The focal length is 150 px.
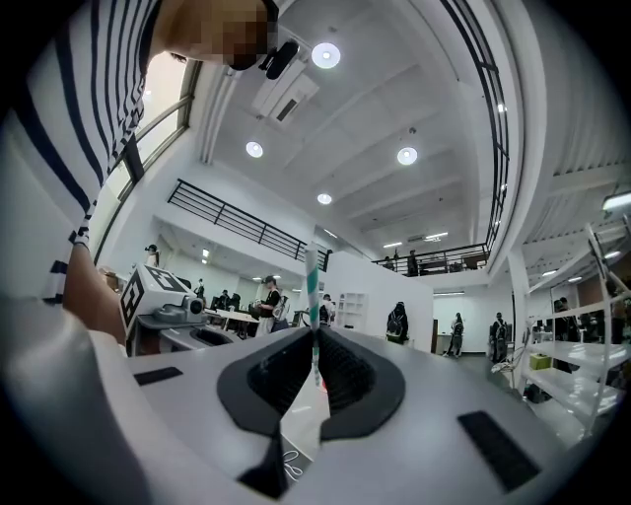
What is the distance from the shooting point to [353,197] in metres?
6.04

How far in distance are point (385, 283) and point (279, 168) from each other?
5308mm

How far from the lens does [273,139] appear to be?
391.6cm

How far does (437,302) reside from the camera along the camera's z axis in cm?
437.0

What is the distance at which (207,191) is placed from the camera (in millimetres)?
3733

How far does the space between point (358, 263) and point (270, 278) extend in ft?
10.84

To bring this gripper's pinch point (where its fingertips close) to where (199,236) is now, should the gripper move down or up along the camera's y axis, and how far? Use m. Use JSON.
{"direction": "up", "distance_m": 0.517}

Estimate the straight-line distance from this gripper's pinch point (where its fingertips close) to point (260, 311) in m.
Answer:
2.76

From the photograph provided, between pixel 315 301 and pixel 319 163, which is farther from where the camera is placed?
pixel 319 163

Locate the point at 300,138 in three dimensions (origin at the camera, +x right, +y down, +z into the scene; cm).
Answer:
(-50.3, -350.1, 387.7)

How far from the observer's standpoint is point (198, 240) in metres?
3.77

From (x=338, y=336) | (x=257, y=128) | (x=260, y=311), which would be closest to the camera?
(x=338, y=336)

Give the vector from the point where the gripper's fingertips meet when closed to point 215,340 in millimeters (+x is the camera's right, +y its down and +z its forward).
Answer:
(-122, 59, 44)

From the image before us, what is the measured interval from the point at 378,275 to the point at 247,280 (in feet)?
17.34

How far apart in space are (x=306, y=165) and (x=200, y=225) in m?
3.99

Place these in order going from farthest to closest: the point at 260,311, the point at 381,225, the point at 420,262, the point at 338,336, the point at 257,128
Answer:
the point at 381,225 → the point at 420,262 → the point at 257,128 → the point at 260,311 → the point at 338,336

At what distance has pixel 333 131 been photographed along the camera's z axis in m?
3.63

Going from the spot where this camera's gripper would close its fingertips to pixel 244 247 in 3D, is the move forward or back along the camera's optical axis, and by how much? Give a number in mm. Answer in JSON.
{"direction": "forward", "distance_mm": 4142}

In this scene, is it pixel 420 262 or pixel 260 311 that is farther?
pixel 420 262

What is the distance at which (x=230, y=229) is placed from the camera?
13.350 ft

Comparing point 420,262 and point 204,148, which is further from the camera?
point 420,262

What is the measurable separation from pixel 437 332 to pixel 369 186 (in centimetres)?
563.4

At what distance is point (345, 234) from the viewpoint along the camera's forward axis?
7036mm

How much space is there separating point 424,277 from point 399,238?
3570 mm

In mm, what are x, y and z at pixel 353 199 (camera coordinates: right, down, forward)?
(1598, -2308, 6140)

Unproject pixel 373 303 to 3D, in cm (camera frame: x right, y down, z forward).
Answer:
(165.9, 148.2, 408.3)

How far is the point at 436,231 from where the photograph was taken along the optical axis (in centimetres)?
610.3
